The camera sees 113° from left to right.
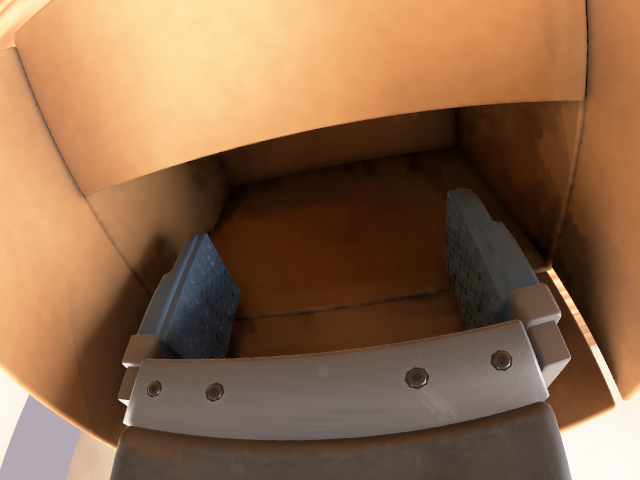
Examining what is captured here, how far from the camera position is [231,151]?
251 millimetres

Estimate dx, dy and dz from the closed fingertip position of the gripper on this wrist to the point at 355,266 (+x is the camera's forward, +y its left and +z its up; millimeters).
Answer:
(30, -13, -10)

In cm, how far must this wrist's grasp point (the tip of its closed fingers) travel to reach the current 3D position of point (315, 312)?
3.4

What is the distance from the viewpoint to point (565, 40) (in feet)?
0.217

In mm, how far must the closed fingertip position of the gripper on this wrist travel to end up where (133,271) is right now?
93

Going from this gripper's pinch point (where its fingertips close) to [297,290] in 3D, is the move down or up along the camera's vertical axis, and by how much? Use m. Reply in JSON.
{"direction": "down", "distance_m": 0.022}

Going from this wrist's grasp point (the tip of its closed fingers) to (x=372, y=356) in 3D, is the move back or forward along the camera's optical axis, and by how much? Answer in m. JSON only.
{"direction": "back", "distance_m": 0.068}

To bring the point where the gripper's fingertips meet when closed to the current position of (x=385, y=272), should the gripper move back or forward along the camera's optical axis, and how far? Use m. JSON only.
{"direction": "forward", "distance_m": 0.022}

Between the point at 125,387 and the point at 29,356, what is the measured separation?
0.038 metres

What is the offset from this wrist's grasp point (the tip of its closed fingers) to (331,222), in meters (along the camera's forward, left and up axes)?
(0.065, -0.003, 0.014)

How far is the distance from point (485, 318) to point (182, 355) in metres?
0.095

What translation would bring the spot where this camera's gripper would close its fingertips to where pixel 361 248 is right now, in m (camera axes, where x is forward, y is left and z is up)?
(0.040, -0.018, -0.001)

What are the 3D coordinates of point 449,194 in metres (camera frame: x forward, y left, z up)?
(0.110, -0.047, 0.016)

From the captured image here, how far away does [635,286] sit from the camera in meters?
0.068

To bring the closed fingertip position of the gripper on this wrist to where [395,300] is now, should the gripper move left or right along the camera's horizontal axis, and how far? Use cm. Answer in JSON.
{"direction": "right", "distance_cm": 2.9}

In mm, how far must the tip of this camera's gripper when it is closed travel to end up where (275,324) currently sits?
45

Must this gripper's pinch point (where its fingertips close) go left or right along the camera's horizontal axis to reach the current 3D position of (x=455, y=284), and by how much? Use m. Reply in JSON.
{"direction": "right", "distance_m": 0.050}

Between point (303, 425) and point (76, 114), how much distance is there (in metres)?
0.117

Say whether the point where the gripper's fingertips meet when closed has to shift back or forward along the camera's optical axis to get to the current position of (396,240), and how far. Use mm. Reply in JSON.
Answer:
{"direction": "forward", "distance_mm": 38}

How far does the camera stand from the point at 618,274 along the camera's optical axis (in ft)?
0.253
